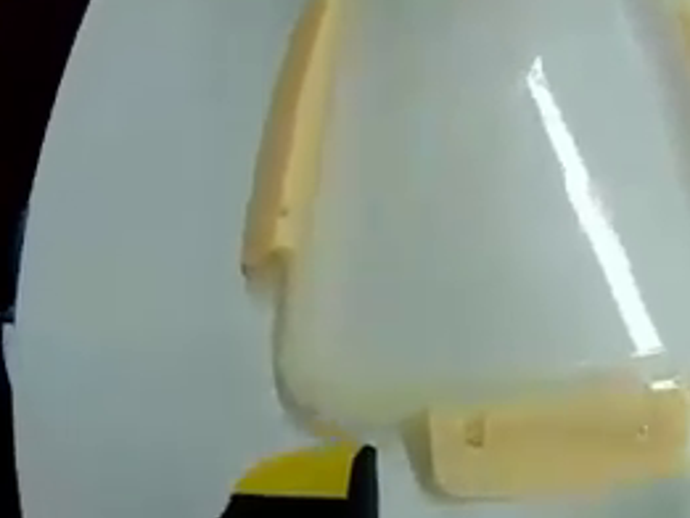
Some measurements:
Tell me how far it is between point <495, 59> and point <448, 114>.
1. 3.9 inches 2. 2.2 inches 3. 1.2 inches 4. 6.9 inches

3.

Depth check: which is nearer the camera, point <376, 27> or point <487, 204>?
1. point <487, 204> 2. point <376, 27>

1.

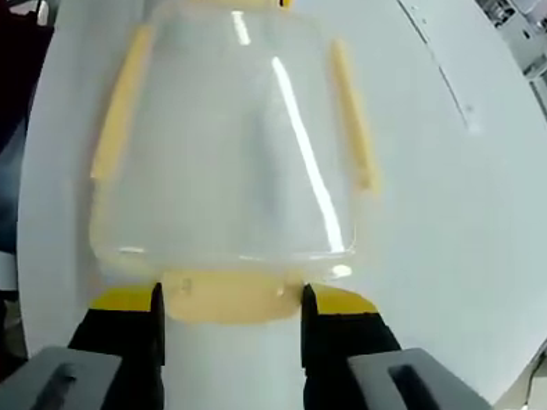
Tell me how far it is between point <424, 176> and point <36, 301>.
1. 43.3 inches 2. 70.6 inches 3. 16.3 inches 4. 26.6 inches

3.

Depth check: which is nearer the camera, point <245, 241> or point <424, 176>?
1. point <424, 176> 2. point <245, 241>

2.

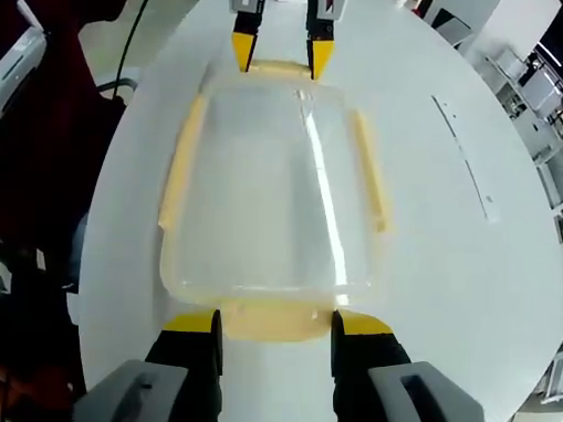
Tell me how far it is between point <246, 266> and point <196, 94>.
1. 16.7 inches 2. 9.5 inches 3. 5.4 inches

2.

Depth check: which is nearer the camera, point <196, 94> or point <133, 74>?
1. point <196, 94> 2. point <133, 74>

1.

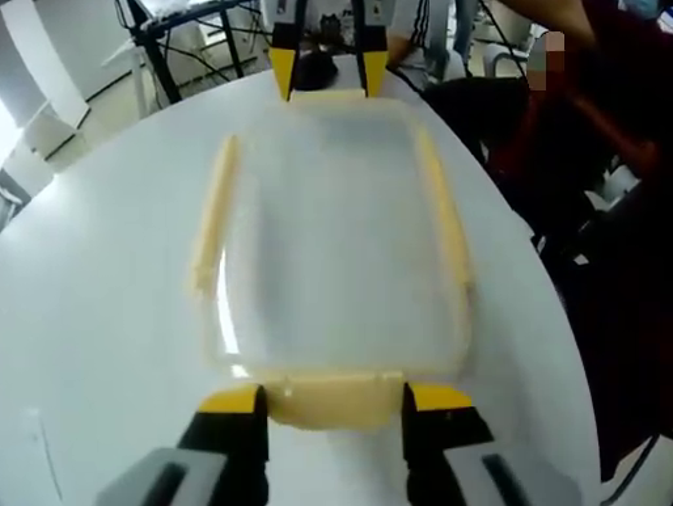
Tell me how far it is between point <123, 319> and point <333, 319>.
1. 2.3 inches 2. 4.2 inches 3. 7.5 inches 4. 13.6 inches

3.

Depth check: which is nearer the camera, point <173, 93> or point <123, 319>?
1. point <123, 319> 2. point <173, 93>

1.

